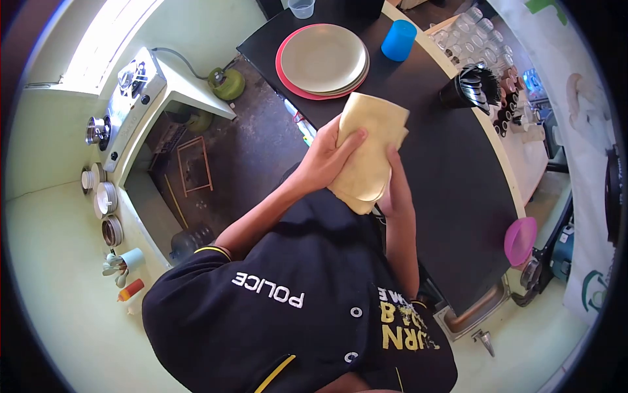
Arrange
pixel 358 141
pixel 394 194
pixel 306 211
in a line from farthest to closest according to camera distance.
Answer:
pixel 306 211
pixel 394 194
pixel 358 141

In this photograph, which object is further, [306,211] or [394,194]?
[306,211]

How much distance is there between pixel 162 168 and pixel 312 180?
209.7 cm

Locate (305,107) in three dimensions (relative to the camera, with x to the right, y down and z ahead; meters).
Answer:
(-0.022, -0.206, 0.443)

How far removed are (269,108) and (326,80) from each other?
120.8 centimetres

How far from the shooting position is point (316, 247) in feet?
0.96

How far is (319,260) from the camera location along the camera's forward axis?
0.26 meters

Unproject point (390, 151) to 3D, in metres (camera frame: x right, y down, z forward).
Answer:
(0.111, -0.064, 0.278)

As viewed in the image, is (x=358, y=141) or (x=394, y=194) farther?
(x=394, y=194)

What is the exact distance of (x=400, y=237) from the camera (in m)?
0.35

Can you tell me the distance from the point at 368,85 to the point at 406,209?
0.33 meters

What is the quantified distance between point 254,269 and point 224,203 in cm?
166.8

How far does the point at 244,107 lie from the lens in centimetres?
145.5

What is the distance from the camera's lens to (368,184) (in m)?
0.29

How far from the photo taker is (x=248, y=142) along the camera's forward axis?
1525mm

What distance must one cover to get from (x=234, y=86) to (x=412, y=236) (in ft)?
4.92

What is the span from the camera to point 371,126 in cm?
26.1

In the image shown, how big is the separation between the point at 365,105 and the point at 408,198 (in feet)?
0.57

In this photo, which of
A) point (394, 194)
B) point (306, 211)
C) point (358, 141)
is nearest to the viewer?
point (358, 141)

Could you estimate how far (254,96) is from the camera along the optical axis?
1419mm

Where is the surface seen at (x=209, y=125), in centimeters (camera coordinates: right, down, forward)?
(-91.8, -61.2, 149.9)

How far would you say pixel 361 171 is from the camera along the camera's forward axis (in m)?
0.29
